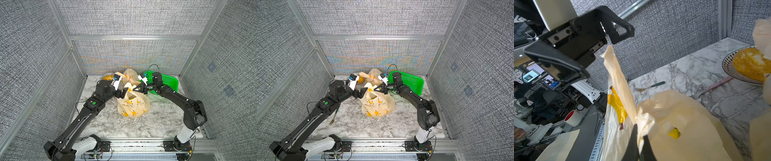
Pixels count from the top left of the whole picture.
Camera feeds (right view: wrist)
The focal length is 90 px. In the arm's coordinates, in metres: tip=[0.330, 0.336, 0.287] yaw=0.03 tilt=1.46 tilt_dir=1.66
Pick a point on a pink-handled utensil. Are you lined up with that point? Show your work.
Pink-handled utensil: pixel (714, 86)
Where the gripper would land if it went straight down: (639, 129)
Error right in the image: about 0.213 m
Error up in the image: about 0.243 m
Image right, in the arm's axes = (cos(yaw), sin(yaw)) = (cos(0.03), sin(0.03)) = (1.000, 0.030)
Image up, in the arm's axes = (-sin(yaw), cos(yaw)) = (-0.030, 1.000)
Move = error right * image right + error up * image up = 0.213 * (1.000, 0.030) + 0.243 * (-0.030, 1.000) = (0.206, 0.249) m
Goal = tip + move = (0.330, 0.336) + (0.206, 0.249) = (0.536, 0.585) m
Distance to move = sqrt(0.206^2 + 0.249^2) = 0.323 m
Lined up (within 0.02 m)? 0.323 >= 0.02, so no
